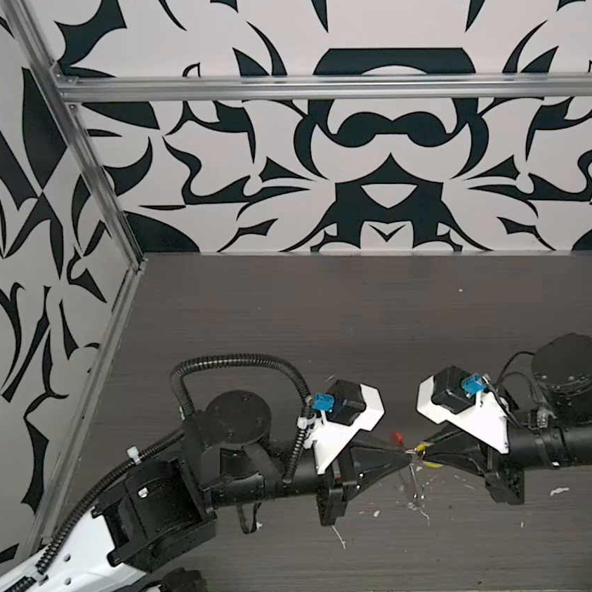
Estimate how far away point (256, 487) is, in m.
0.50
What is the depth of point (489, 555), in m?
0.82
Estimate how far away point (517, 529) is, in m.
0.85
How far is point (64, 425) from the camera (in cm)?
101.1
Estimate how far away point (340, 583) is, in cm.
80.3
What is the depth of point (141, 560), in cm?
45.2
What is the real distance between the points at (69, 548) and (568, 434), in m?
0.43
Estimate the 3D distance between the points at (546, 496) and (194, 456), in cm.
64.7
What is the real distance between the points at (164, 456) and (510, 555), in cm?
57.0
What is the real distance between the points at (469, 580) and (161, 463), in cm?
53.1
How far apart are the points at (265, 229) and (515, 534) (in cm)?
80.9
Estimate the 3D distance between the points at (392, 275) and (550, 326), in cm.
36.3
